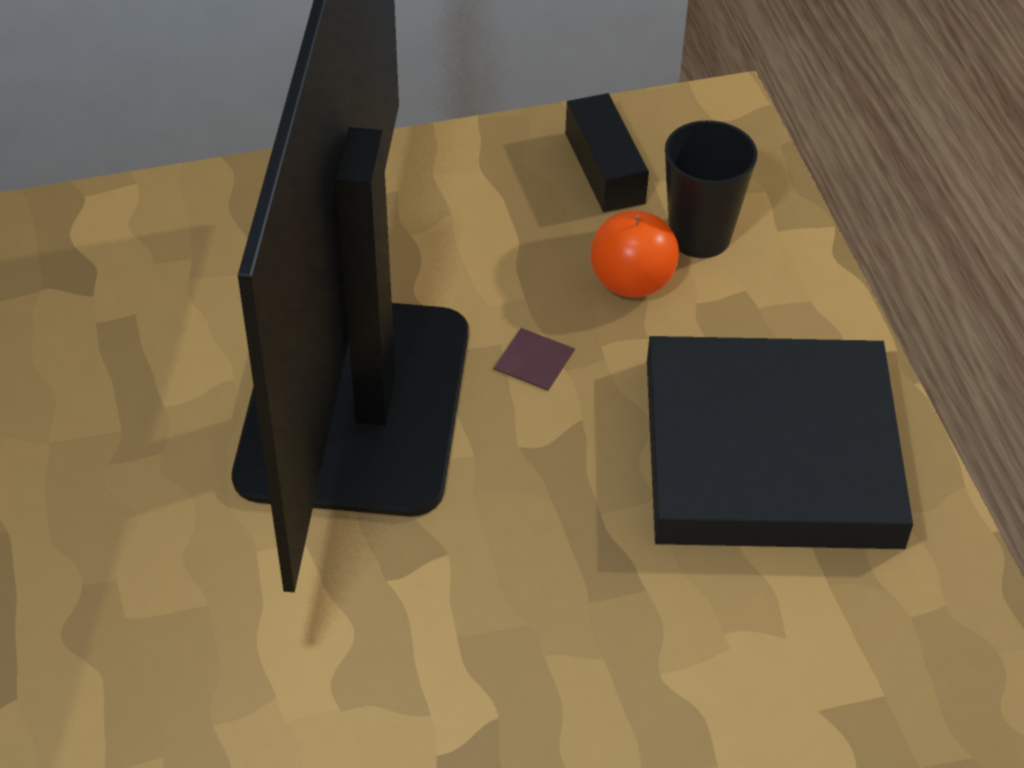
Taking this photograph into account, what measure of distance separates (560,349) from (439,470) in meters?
0.17

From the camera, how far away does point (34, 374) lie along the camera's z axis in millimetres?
1516

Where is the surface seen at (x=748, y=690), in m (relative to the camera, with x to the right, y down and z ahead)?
(0.173, 0.225, 1.329)

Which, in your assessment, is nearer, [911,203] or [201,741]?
[201,741]

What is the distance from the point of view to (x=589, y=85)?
6.709 ft

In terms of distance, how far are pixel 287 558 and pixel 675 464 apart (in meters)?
0.35

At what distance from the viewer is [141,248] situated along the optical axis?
5.292 ft

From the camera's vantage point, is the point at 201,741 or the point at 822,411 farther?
the point at 822,411

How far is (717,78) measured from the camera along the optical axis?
5.823 feet

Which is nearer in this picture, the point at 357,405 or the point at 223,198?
the point at 357,405

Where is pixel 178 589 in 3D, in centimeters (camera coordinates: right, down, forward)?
(-25.4, 15.6, 137.9)

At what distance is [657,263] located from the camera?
1537mm

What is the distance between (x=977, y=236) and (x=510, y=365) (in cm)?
119.4

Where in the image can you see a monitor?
(338, 299)

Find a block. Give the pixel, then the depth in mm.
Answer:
(606, 152), 1640 mm

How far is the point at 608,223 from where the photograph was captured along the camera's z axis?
1553 mm

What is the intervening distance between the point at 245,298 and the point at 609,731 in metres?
0.46

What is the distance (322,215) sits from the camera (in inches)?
48.63

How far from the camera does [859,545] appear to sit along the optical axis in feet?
4.62
